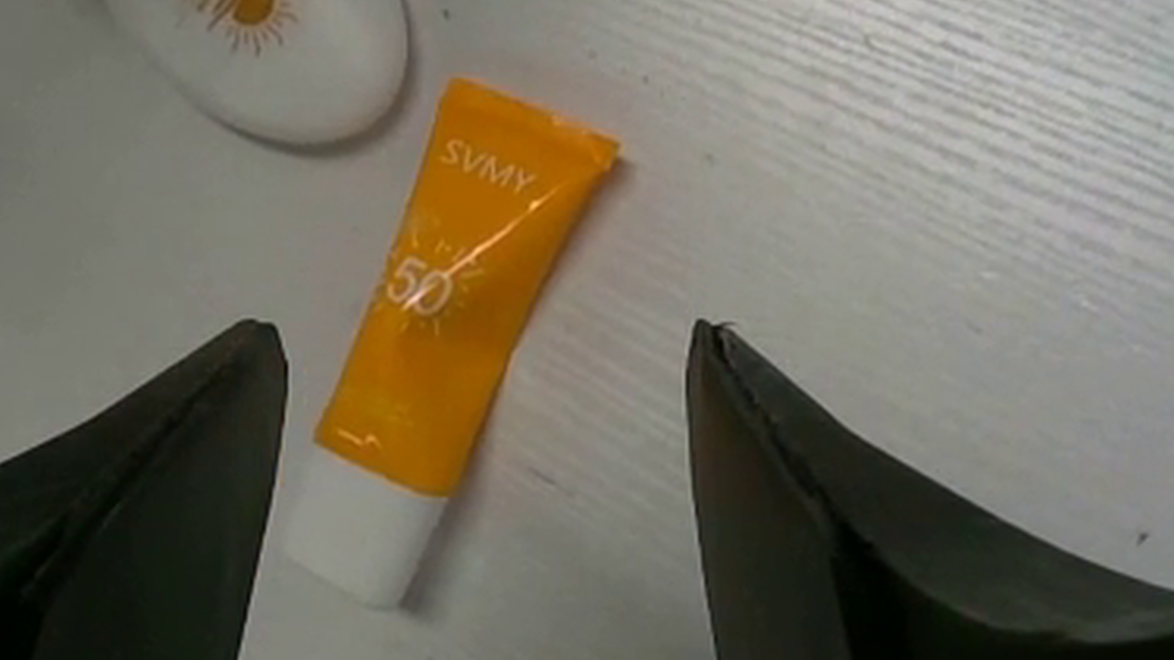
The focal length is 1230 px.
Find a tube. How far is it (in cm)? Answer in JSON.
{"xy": [452, 317], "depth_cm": 26.7}
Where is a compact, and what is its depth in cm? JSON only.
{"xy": [255, 20], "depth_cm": 29.0}
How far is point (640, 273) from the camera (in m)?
0.276
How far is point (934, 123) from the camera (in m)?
0.258
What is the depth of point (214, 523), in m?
0.115
